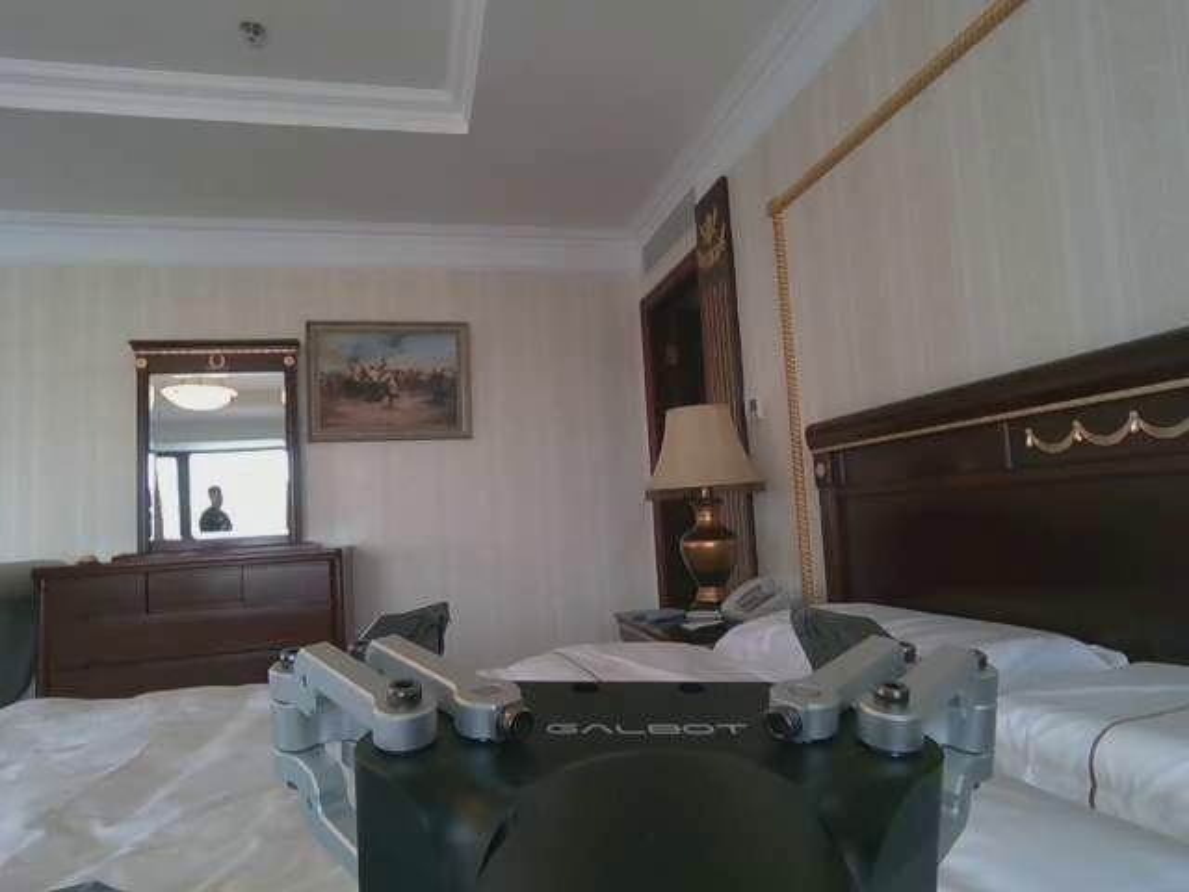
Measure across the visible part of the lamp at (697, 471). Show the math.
True size ≈ 57.9 cm
Edge pixels: (671, 409), (735, 559)
Size in pixels = √((735 - 671)² + (559 - 409)²) = 163 px
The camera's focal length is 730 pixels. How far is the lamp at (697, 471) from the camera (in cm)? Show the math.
Depth = focal length · true size / size in pixels = 730 · 57.9 / 163 = 259.3 cm
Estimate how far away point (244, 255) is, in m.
3.550
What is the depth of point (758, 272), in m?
2.632
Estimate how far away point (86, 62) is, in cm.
247.5
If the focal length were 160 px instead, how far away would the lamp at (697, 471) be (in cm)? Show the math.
Depth = focal length · true size / size in pixels = 160 · 57.9 / 163 = 56.8 cm
